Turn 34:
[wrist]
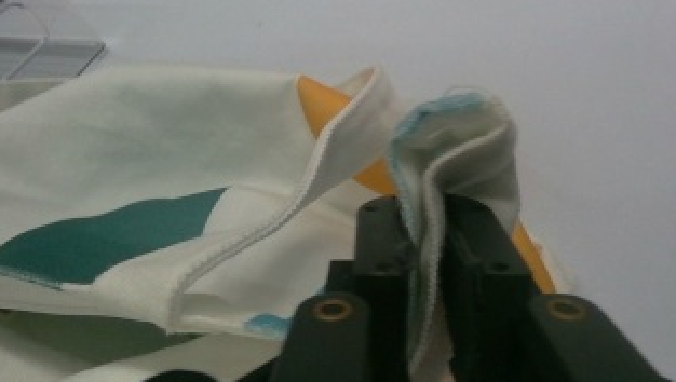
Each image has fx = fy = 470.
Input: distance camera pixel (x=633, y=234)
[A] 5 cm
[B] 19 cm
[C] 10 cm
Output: B
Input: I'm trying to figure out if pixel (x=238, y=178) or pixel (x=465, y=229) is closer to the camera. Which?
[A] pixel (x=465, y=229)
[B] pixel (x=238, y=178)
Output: A
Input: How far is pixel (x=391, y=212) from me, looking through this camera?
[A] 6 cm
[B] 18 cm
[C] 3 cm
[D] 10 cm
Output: D
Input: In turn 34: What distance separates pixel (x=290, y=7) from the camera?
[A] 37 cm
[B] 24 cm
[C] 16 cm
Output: A
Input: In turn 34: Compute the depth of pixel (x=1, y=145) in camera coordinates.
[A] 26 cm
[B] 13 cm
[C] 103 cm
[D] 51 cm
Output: A
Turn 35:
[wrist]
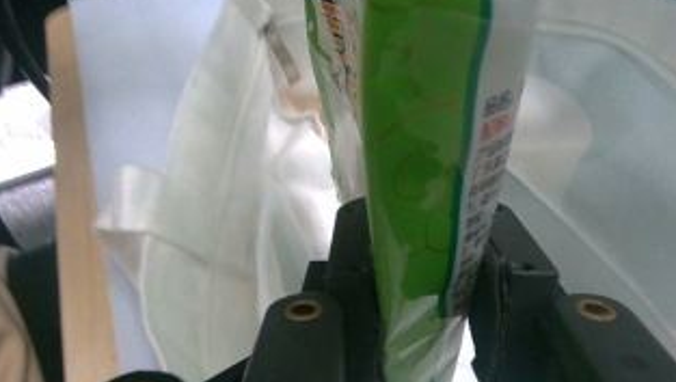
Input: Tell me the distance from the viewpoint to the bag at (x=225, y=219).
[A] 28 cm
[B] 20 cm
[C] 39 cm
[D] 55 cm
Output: B
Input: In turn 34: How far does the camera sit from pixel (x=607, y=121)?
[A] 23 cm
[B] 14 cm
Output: A
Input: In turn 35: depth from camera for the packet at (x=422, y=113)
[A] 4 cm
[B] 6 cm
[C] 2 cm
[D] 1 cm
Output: B
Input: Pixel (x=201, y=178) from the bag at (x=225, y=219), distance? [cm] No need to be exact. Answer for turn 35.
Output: 2 cm
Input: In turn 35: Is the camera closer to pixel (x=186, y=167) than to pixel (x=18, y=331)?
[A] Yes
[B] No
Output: A
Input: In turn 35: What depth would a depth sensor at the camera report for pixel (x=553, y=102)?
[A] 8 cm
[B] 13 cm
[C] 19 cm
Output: C
